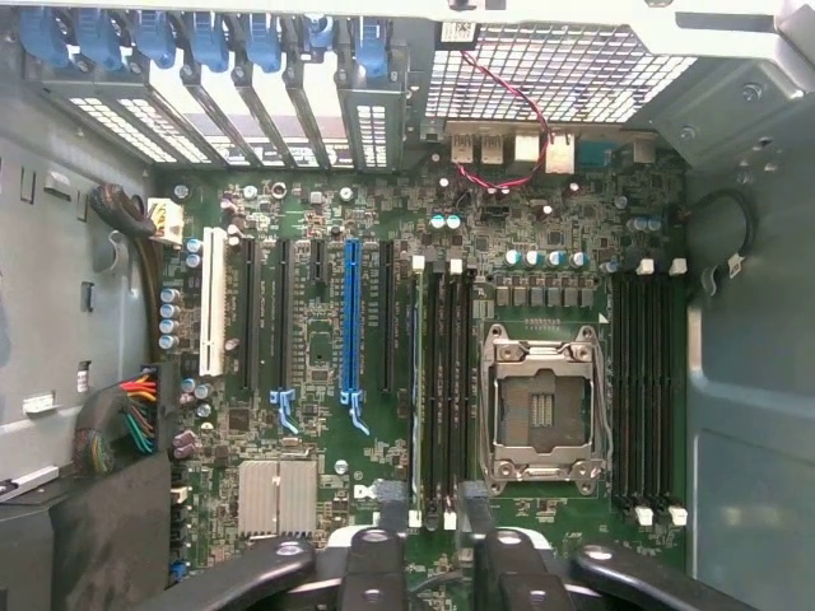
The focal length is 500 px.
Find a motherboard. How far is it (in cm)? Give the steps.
Position in the image: (431, 331)
Edges: (181, 371), (683, 362)
Size in the image = √((683 - 181)² + (371 - 362)²) = 502 px
Physical size ≈ 30.9 cm
Depth = focal length × physical size / size in the image = 500 × 30.9 / 502 = 30.8 cm
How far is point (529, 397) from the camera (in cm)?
30.7
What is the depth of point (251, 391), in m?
0.30
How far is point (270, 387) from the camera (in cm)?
30.5
